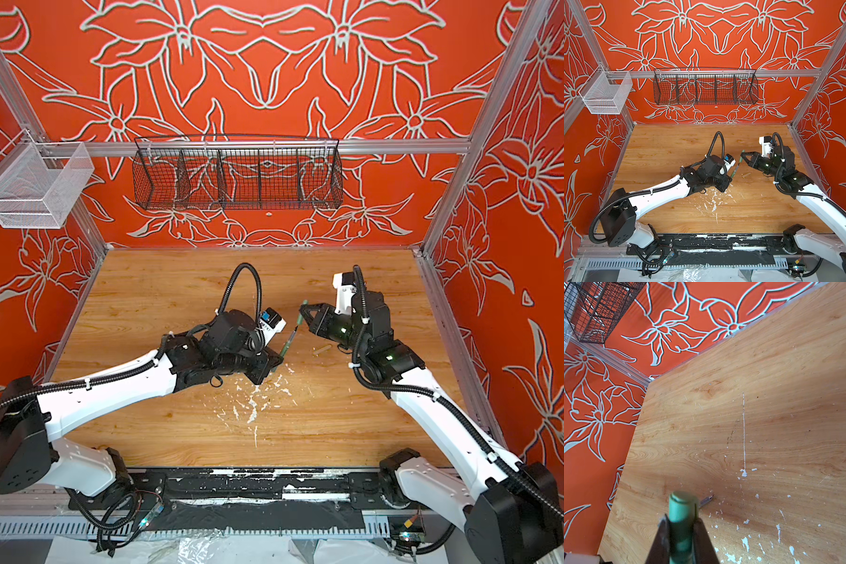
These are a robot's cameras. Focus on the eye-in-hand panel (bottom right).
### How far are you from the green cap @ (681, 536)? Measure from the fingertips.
It measures 1.1 centimeters.

